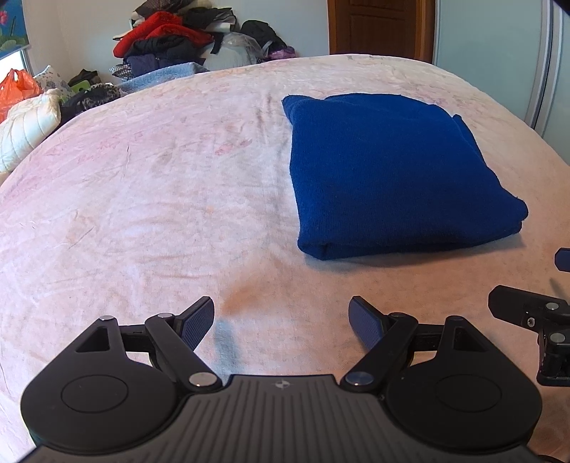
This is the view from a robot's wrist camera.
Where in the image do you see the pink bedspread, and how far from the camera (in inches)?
(x=150, y=199), 10.2 in

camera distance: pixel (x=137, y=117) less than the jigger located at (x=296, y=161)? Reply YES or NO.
Not found

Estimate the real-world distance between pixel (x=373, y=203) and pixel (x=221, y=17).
About 83.9 in

